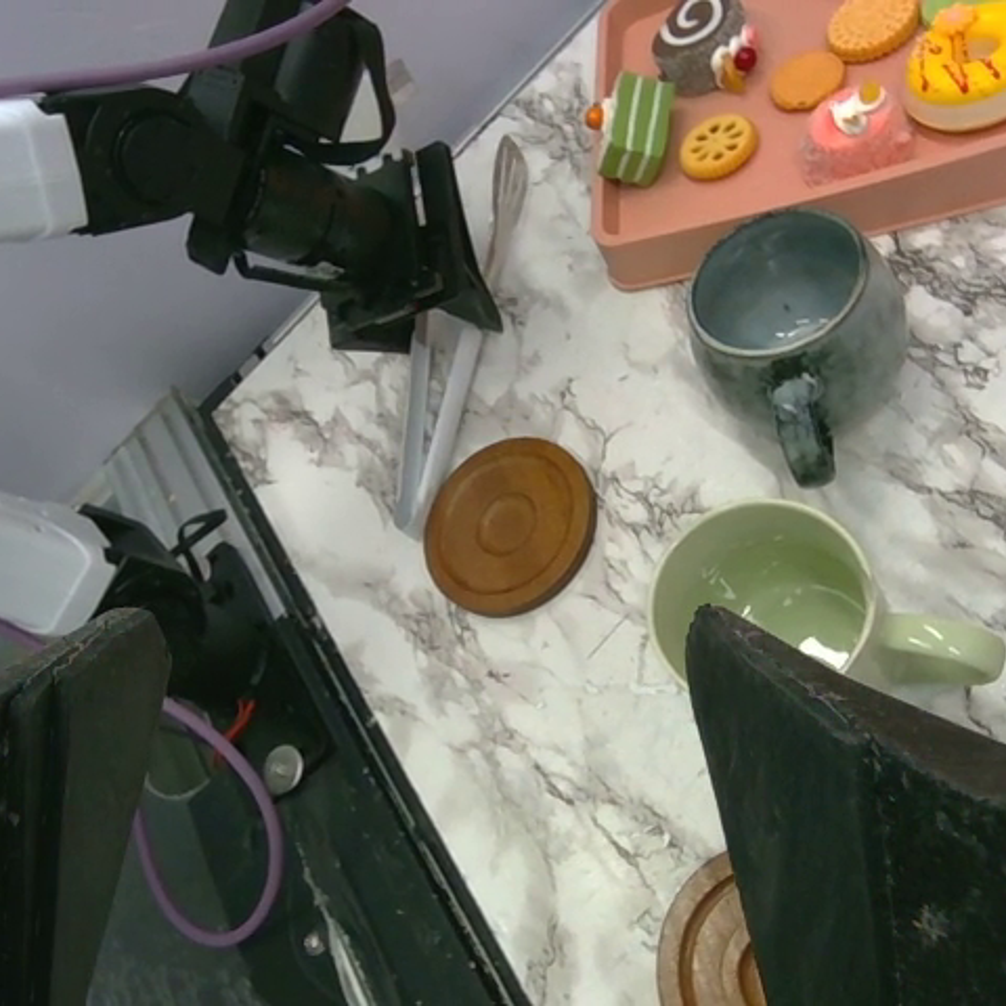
> Width of the grey-blue mug please. I need it in centimeters.
~9 cm
> Which is closest to the camera between the grey-blue mug and the shiny metal utensil?
the grey-blue mug
> the depth at the donut located at (981,68), in centimeters?
~44 cm
